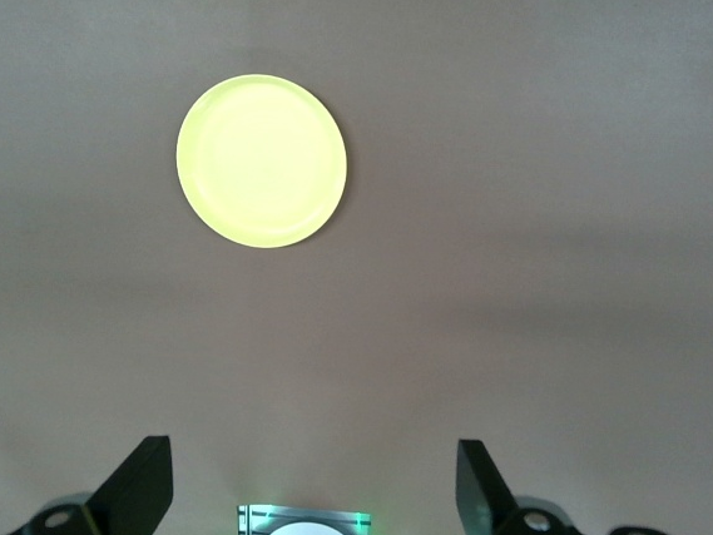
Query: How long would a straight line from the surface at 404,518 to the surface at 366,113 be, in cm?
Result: Roughly 56.7cm.
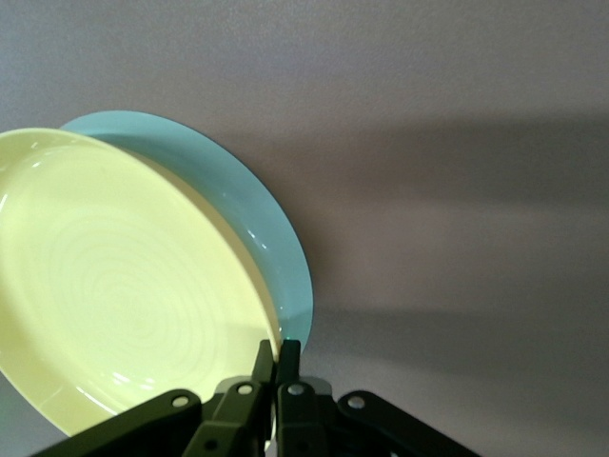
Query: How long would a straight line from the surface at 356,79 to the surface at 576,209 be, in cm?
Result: Roughly 9.7cm.
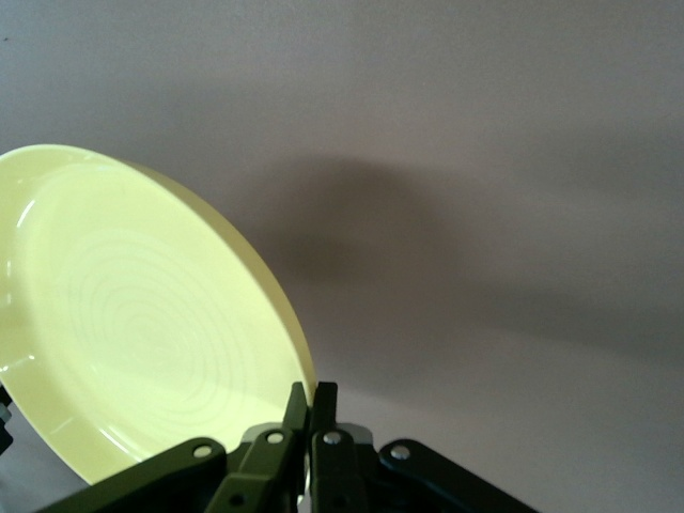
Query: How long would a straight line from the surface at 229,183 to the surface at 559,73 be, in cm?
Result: Roughly 22.3cm.
